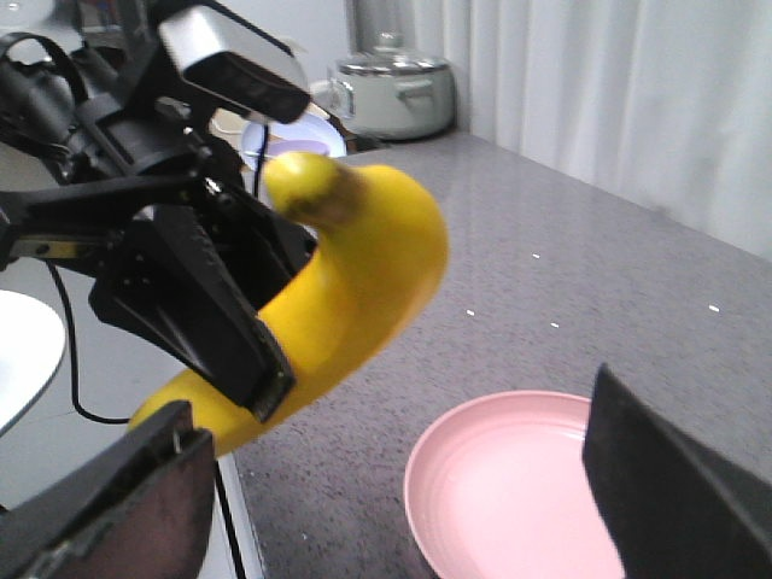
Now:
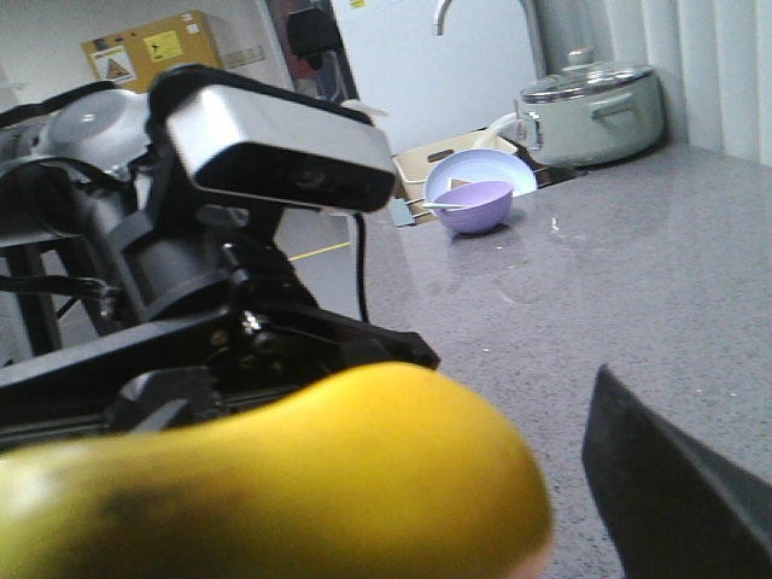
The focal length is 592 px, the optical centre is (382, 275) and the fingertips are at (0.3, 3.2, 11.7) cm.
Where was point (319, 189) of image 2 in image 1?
[258, 98]
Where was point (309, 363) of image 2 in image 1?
[243, 228]
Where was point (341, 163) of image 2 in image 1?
[282, 81]
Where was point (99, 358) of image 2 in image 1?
[100, 196]
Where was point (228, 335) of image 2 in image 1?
[189, 196]
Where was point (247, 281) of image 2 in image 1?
[211, 156]
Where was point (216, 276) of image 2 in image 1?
[186, 149]
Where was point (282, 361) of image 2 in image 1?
[219, 225]
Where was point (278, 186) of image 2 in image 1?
[233, 89]
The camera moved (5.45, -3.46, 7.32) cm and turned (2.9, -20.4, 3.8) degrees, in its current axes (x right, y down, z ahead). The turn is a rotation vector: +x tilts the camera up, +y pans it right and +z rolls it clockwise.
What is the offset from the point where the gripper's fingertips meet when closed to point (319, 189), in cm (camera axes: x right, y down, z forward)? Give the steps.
In image 1: (258, 98)
Lens distortion: small
Corrected for the turn = (258, 98) rotated by (-2.9, 20.4, -3.8) degrees = (461, 134)
Shift in x = 461 − 319 = 142 px
Pixels from centre = 461 − 382 = 79 px
Depth = (focal length × move right − pixels from centre × move ahead) ÷ shift = (592 × 5.45 − 79 × 7.32) ÷ 142 = (3226.4 − 578.28) ÷ 142 = 2648.12 ÷ 142 = 18.6 cm
Right of the camera = (x − centre x) × depth ÷ focal length = (319 − 382) × 18.6 ÷ 592 = -2.0 cm
Down from the camera = (y − centre y) × depth ÷ focal length = (189 − 275) × 18.6 ÷ 592 = -2.7 cm
Offset = (right, down, depth) − fingertips = (-2.0, -2.7, 18.6) − (0.3, 3.2, 11.7) = (-2.3, -5.9, 6.9) cm
If I closed now, would that point be between the fingertips? no
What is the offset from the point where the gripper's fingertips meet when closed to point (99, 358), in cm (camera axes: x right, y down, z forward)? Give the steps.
In image 1: (100, 196)
Lens distortion: small
Corrected for the turn = (100, 196) rotated by (-2.9, 20.4, -3.8) degrees = (327, 243)
Shift in x = 327 − 99 = 228 px
Pixels from centre = 327 − 382 = -55 px
Depth = (focal length × move right − pixels from centre × move ahead) ÷ shift = (592 × 5.45 − (-55) × 7.32) ÷ 228 = (3226.4 − (-402.6)) ÷ 228 = 3629 ÷ 228 = 15.9 cm
Right of the camera = (x − centre x) × depth ÷ focal length = (99 − 382) × 15.9 ÷ 592 = -7.6 cm
Down from the camera = (y − centre y) × depth ÷ focal length = (358 − 275) × 15.9 ÷ 592 = 2.2 cm
Offset = (right, down, depth) − fingertips = (-7.6, 2.2, 15.9) − (0.3, 3.2, 11.7) = (-7.9, -1.0, 4.2) cm
If I closed now, would that point be between the fingertips? no
